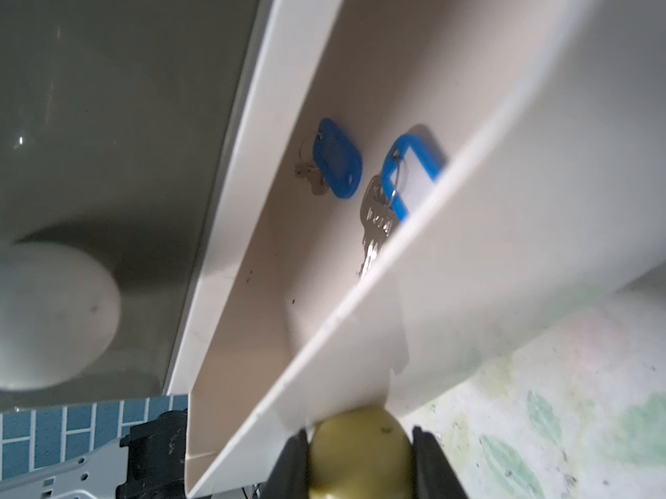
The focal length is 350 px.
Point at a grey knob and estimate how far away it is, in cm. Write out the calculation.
Pixel: (30, 308)
Endpoints: (28, 243), (28, 389)
Size in pixels = 389 - 243 = 146 px
True size ≈ 2.8 cm
Distance from the camera = focal length × true size / size in pixels = 350 × 2.8 / 146 = 6.7 cm
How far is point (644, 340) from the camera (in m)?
0.128
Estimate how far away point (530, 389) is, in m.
0.163
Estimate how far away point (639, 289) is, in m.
0.130
